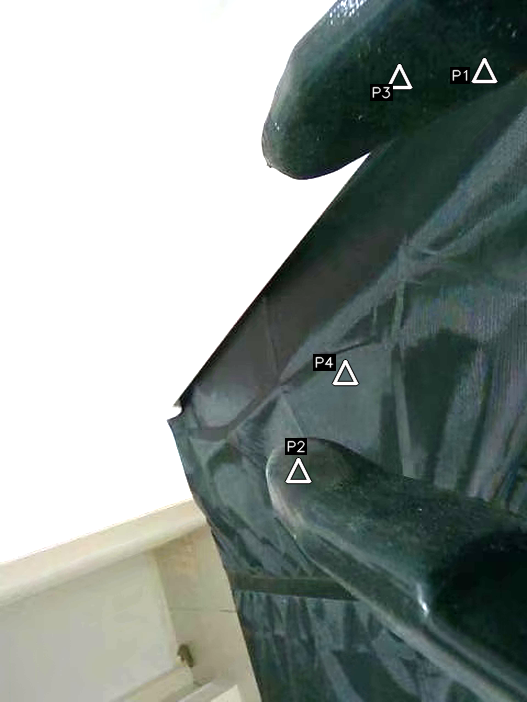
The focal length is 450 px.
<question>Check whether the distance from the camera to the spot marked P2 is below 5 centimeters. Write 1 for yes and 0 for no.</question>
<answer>0</answer>
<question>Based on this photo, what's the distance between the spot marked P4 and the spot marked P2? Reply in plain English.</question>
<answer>It's about 19.8 centimeters.</answer>
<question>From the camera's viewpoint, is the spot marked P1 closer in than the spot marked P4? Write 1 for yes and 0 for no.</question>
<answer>1</answer>
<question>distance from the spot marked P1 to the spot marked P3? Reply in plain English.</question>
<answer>I'd say 1.3 centimeters.</answer>
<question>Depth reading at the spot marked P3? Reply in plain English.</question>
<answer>Roughly 6.8 centimeters from the viewpoint.</answer>
